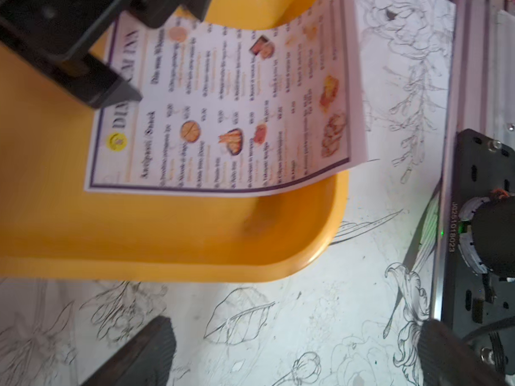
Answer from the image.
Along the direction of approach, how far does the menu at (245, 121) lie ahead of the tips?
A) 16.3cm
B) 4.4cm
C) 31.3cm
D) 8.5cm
A) 16.3cm

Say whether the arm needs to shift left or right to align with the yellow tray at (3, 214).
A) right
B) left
B) left

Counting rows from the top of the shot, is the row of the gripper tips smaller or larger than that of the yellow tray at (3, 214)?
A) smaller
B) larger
B) larger

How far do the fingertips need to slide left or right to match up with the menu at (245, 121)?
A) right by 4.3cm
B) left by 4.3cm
B) left by 4.3cm

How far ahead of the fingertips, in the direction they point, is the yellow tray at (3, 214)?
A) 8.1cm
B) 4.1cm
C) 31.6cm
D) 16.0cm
A) 8.1cm

